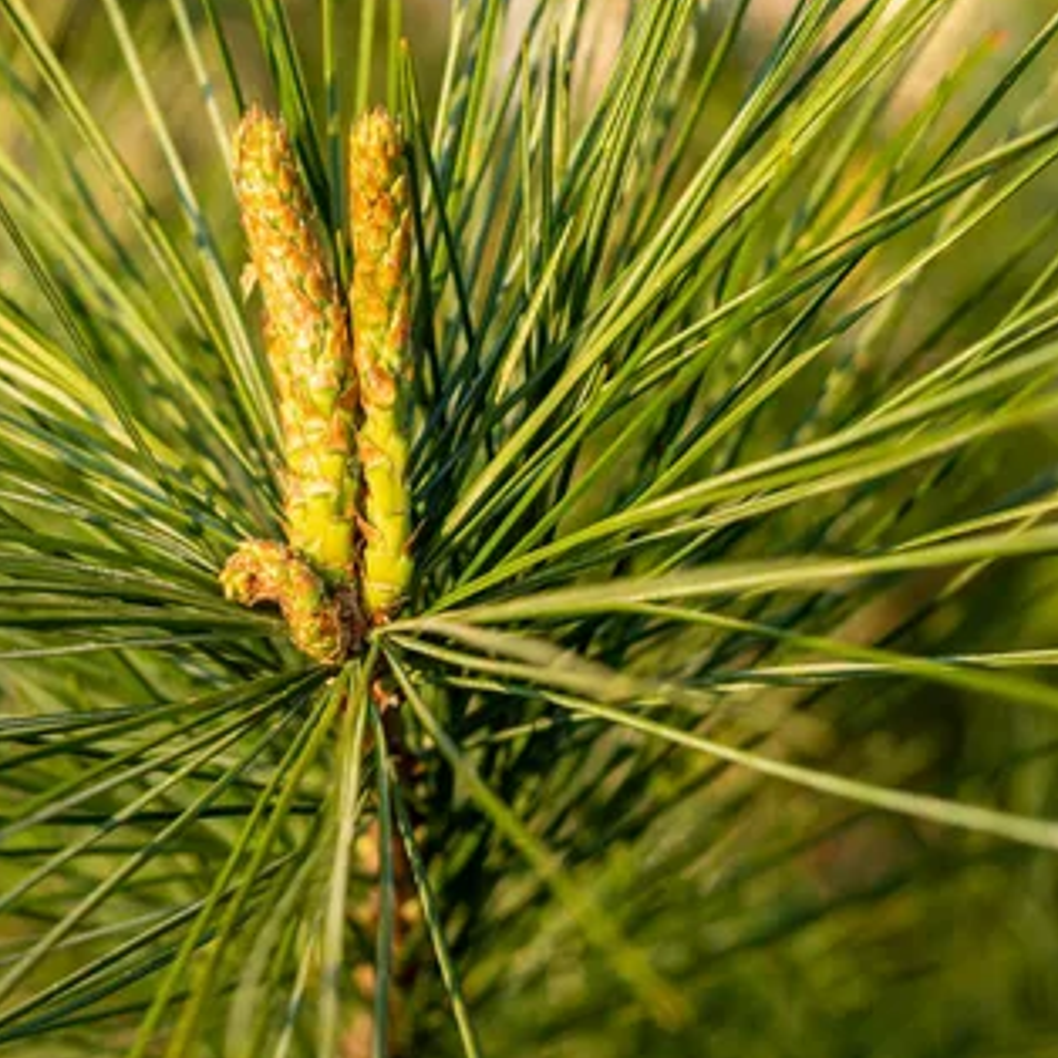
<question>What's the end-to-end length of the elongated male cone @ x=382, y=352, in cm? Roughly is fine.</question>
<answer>about 5 cm</answer>
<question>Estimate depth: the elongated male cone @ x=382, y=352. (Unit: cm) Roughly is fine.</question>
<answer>about 25 cm</answer>
